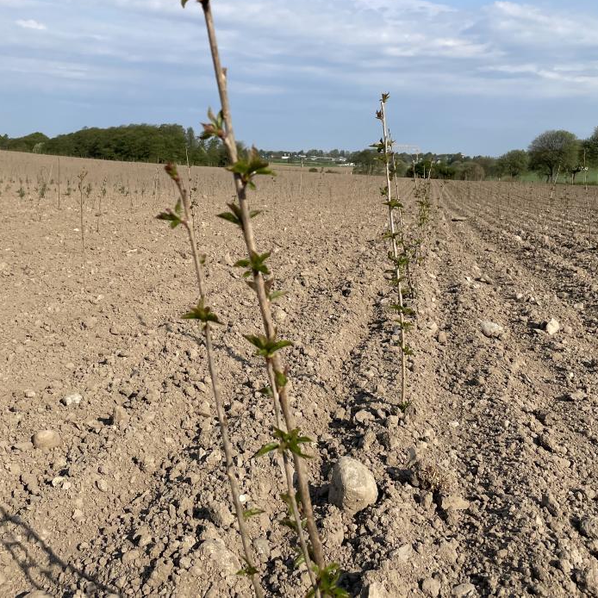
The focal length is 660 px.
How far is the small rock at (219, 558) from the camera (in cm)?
267.0
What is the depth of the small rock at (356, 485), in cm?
300.1
